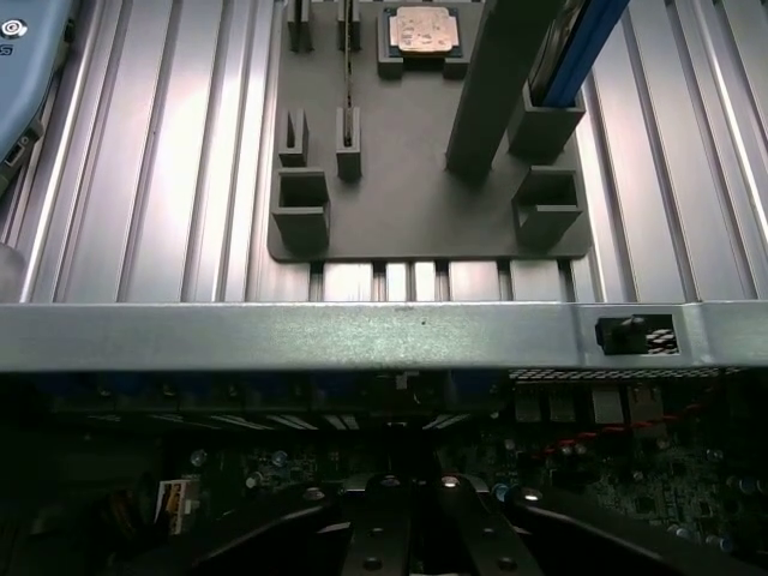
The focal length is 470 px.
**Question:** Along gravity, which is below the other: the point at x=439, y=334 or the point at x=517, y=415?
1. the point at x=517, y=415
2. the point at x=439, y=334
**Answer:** 1. the point at x=517, y=415

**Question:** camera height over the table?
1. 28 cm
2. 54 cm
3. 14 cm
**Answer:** 1. 28 cm

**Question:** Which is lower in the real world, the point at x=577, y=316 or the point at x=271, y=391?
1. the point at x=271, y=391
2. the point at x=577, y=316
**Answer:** 1. the point at x=271, y=391

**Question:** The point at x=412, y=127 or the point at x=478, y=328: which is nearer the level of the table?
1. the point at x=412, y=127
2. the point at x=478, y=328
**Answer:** 1. the point at x=412, y=127

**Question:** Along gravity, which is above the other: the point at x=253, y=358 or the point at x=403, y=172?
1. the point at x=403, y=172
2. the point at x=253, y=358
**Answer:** 2. the point at x=253, y=358

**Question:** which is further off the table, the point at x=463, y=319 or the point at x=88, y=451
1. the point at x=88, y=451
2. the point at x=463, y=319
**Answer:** 2. the point at x=463, y=319

